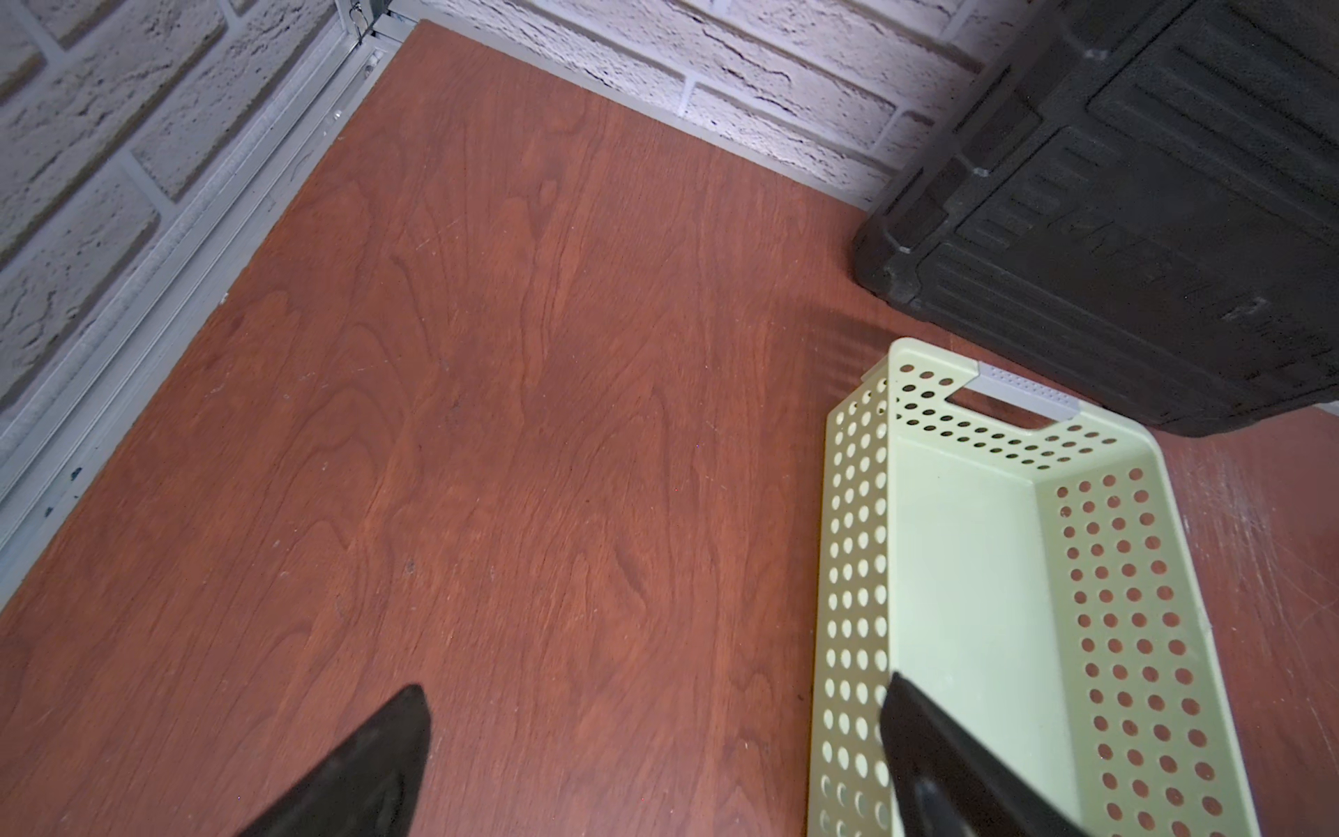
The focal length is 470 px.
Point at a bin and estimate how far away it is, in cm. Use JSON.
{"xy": [963, 565], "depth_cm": 34.0}
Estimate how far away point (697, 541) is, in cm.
30.1
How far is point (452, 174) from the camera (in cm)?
35.5
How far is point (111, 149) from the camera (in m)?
0.28
